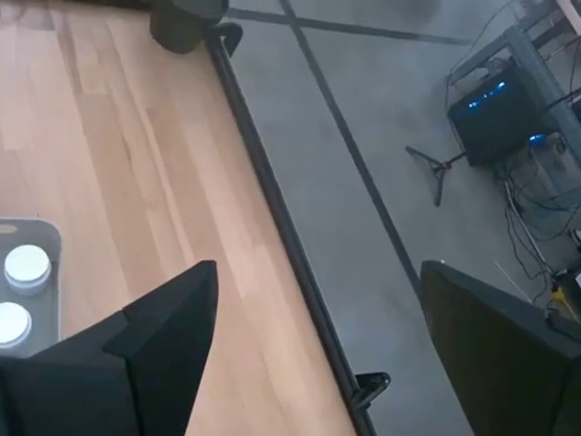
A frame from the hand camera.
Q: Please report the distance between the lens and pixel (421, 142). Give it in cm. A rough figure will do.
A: roughly 250 centimetres
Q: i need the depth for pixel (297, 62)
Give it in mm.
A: roughly 2139 millimetres
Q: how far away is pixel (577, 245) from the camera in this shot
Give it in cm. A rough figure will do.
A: roughly 306 centimetres
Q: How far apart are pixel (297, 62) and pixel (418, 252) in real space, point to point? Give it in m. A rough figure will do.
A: roughly 1.21 metres
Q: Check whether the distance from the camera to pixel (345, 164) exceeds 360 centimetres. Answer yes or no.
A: no
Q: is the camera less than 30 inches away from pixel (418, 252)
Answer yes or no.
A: no
